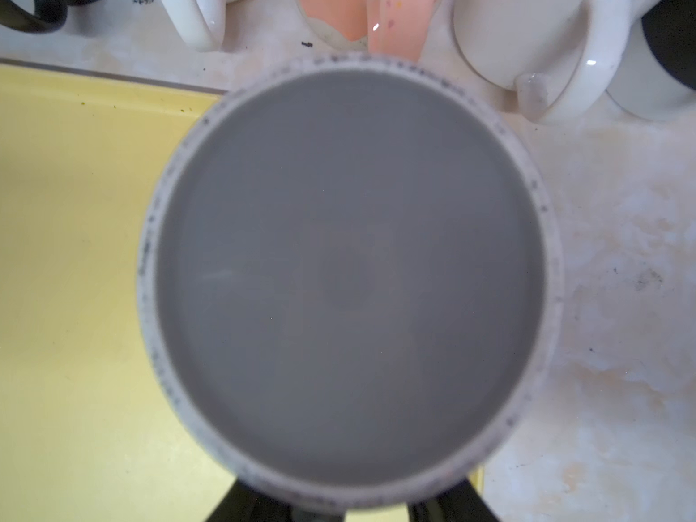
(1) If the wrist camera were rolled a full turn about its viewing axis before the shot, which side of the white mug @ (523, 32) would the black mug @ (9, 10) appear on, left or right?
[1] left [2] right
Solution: 1
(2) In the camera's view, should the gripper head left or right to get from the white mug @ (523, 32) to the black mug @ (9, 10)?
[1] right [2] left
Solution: 2
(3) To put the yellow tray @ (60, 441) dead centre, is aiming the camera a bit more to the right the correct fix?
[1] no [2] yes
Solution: 1
